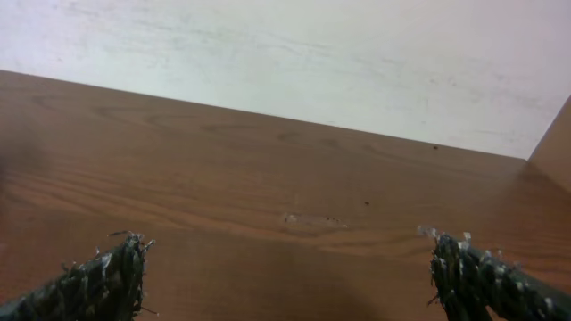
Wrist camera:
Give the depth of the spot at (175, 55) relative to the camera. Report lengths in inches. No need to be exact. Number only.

22

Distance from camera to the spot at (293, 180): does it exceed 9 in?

yep

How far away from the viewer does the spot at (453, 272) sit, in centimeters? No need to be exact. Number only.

8

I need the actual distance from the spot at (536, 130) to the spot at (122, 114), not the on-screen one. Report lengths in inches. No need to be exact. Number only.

32

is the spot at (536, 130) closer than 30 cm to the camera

nope

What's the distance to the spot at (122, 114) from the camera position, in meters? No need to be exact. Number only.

0.51

